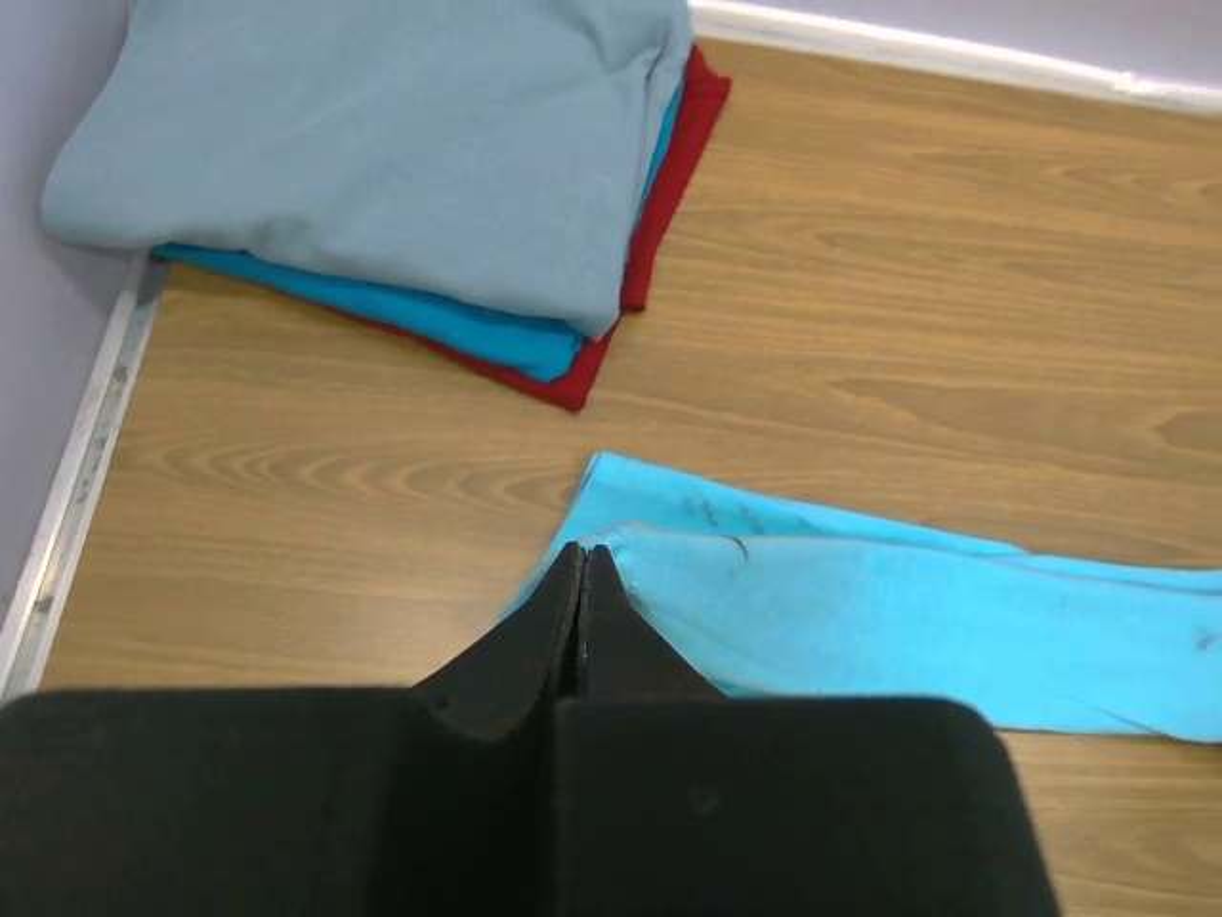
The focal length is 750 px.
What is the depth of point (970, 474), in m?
0.398
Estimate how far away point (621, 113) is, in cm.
38.4
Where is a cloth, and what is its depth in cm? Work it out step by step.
Pixel: (451, 148)
Opposite edges: (112, 73), (646, 170)
Size in pixels = √((646 - 112)² + (170 - 73)²) = 543 px
Actual size ≈ 26.7 cm
Distance from the camera = focal length × actual size / size in pixels = 750 × 26.7 / 543 = 36.9 cm
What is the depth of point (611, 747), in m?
0.032
